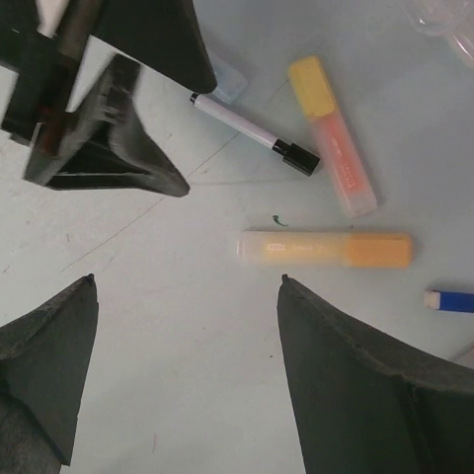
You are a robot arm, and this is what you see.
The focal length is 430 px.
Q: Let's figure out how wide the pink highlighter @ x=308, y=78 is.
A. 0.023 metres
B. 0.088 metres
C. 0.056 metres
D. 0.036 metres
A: A
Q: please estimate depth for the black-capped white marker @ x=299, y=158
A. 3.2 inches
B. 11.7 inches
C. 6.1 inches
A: B
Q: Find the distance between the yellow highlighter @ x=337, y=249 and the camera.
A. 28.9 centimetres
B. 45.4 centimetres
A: A
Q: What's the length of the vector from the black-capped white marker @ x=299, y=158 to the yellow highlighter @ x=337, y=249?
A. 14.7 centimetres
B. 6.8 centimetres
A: B
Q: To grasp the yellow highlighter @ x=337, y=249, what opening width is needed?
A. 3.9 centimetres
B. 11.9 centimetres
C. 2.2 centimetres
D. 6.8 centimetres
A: C
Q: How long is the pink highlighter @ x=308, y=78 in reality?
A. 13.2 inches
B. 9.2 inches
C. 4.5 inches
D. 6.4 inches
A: C
